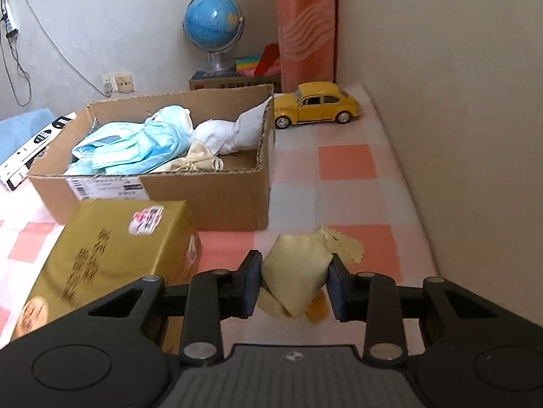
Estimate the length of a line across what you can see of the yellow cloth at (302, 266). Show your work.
Physical size: about 2.9 cm
Edges: (276, 239), (321, 287)
Size in the image = sqrt((321 - 276)^2 + (287 - 239)^2) = 66 px
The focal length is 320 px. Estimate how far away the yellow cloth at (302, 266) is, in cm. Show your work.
Depth = focal length * physical size / size in the image = 320 * 2.9 / 66 = 14.1 cm
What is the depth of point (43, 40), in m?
1.004
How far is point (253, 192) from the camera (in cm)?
22.2
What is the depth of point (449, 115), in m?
0.201
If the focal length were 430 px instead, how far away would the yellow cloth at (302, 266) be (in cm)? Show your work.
Depth = focal length * physical size / size in the image = 430 * 2.9 / 66 = 18.9 cm
